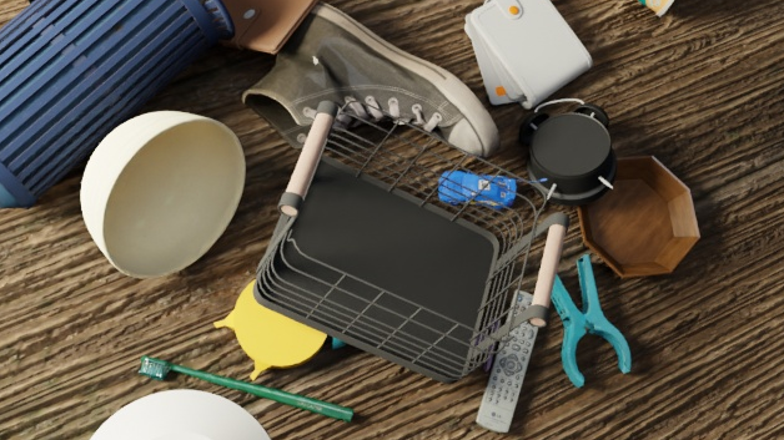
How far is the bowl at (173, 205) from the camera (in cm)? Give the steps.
Opposite edges: (159, 110), (159, 277)
Real size: about 14.5 cm
Size in pixels = 277 - 110 = 167 px
Focal length: about 1150 px
Depth = focal length * real size / size in pixels = 1150 * 14.5 / 167 = 99.9 cm
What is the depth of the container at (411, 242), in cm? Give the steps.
Opposite edges: (281, 194), (547, 304)
Real size: about 24.9 cm
Size in pixels = sqrt((547 - 281)^2 + (304 - 194)^2) = 288 px
Depth = focal length * real size / size in pixels = 1150 * 24.9 / 288 = 99.4 cm
